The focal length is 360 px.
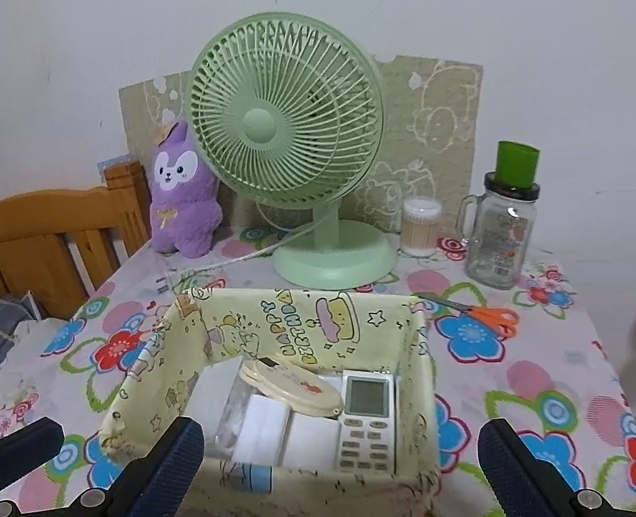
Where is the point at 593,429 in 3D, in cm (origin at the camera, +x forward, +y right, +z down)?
(23.8, 25.7, 14.8)

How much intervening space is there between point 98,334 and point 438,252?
491mm

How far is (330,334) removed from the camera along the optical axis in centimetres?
28.9

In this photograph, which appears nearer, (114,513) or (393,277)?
(114,513)

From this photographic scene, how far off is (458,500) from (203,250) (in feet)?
1.584

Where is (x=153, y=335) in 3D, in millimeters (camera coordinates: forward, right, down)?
(245, -122, 52)

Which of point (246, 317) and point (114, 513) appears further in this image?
point (246, 317)

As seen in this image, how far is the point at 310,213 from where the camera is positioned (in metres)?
0.618

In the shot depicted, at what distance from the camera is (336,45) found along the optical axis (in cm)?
28.2

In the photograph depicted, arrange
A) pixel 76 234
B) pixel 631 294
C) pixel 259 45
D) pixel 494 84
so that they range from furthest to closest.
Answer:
pixel 76 234 > pixel 631 294 > pixel 494 84 > pixel 259 45

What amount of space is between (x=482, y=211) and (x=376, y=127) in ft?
0.617

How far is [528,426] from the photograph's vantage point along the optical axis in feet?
0.839

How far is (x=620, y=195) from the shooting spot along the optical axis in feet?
1.490

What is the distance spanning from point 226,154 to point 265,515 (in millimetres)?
331

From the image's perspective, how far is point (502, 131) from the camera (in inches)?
18.57

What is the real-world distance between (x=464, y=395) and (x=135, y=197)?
23.95 inches

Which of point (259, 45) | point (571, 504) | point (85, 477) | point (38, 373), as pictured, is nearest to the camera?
point (571, 504)

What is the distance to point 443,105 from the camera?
477 mm

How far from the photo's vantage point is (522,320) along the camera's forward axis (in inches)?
14.96

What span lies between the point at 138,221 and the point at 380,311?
53.4cm

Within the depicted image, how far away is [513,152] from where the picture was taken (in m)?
0.363

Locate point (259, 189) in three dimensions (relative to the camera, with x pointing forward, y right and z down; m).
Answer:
(0.385, -0.062, -0.075)
